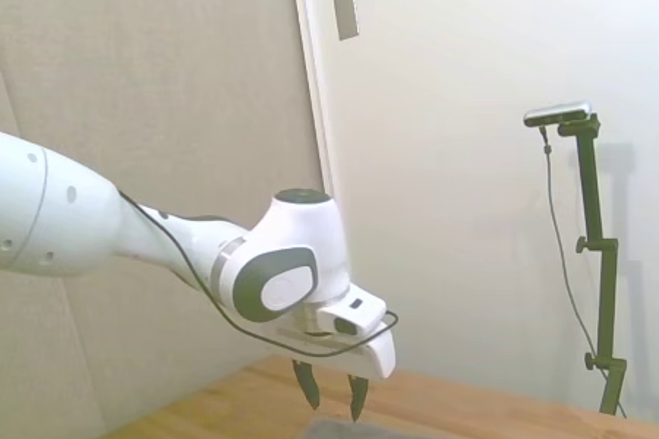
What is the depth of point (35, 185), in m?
0.45
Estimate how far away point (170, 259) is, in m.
0.68
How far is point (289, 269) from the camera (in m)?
0.65
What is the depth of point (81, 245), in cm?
47.9
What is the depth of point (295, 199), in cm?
67.1
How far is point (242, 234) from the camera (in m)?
0.68
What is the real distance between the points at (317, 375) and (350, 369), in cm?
9.5
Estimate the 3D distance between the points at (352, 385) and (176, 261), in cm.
29.3
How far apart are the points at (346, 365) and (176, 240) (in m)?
0.27
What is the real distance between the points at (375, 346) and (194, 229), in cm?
26.6
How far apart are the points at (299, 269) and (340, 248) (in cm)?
7.7
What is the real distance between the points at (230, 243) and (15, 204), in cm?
25.0
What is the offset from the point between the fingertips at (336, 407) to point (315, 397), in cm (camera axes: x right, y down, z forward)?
-3.1, -1.6, -0.1
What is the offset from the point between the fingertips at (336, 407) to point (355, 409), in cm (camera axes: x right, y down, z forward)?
3.0, -0.6, -3.6
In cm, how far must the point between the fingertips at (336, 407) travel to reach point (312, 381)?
5.7
